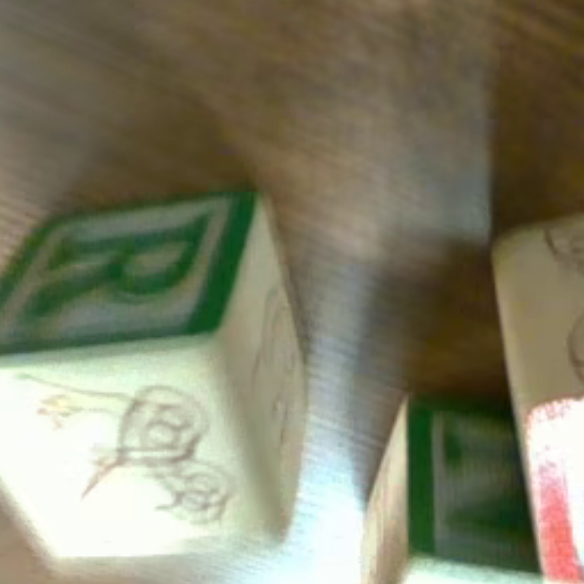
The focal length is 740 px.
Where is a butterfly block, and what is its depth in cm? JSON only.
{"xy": [122, 384], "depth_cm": 6.9}
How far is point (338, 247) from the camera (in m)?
0.09
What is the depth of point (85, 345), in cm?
6.9
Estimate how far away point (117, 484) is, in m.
0.08
